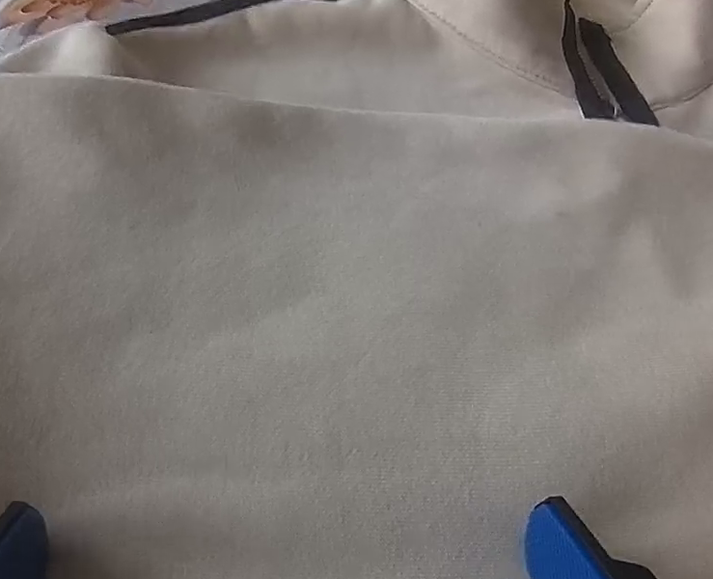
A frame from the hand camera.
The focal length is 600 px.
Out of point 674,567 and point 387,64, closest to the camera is point 674,567.
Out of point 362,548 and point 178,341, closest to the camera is point 362,548.
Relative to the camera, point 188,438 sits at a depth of 4 inches.
